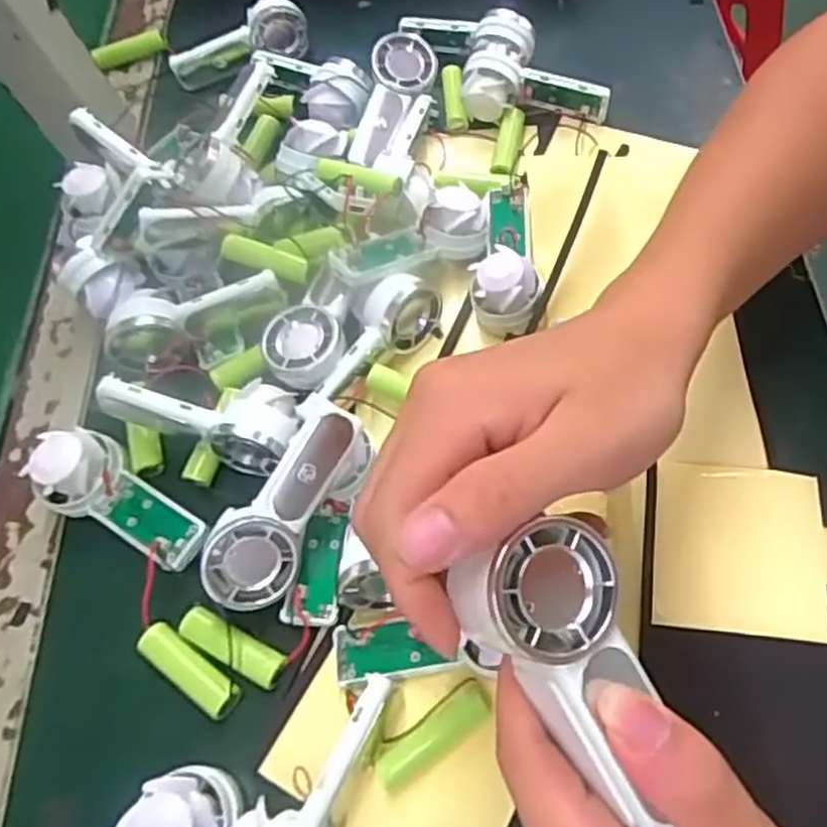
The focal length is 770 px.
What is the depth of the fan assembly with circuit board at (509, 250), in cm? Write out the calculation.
Edge pixels: (489, 192), (514, 338)
Physical size: about 8.2 cm
Size in pixels = sqrt((514 - 489)^2 + (338 - 192)^2) = 148 px
Distance from the camera = focal length * physical size / size in pixels = 770 * 8.2 / 148 = 42.7 cm
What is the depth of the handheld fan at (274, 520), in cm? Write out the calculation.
Edge pixels: (341, 409), (222, 608)
Physical size: about 10.4 cm
Size in pixels = sqrt((341 - 222)^2 + (608 - 409)^2) = 232 px
Distance from the camera = focal length * physical size / size in pixels = 770 * 10.4 / 232 = 34.5 cm
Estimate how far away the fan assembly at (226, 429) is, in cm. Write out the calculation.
Edge pixels: (102, 378), (283, 454)
Physical size: about 9.7 cm
Size in pixels = sqrt((283 - 102)^2 + (454 - 378)^2) = 196 px
Distance from the camera = focal length * physical size / size in pixels = 770 * 9.7 / 196 = 38.1 cm
